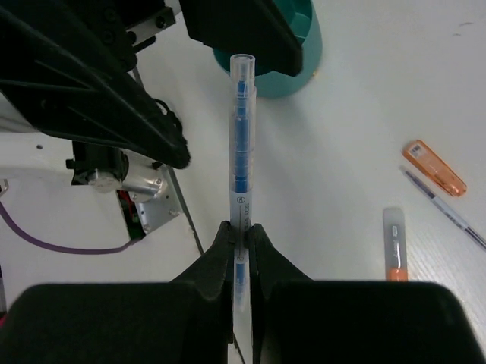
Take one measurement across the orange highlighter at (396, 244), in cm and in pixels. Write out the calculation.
Real span ≈ 2.3 cm
Edge pixels: (385, 245), (404, 244)
Apparent span = sqrt((404 - 385)^2 + (245 - 244)^2) = 19 px
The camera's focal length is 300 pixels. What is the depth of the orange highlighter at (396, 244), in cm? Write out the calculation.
Distance from the camera = focal length * real span / apparent span = 300 * 2.3 / 19 = 36.3 cm
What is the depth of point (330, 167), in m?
0.427
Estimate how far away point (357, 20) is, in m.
0.444
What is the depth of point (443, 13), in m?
0.398
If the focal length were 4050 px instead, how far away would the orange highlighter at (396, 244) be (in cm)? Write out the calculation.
Distance from the camera = focal length * real span / apparent span = 4050 * 2.3 / 19 = 490.3 cm
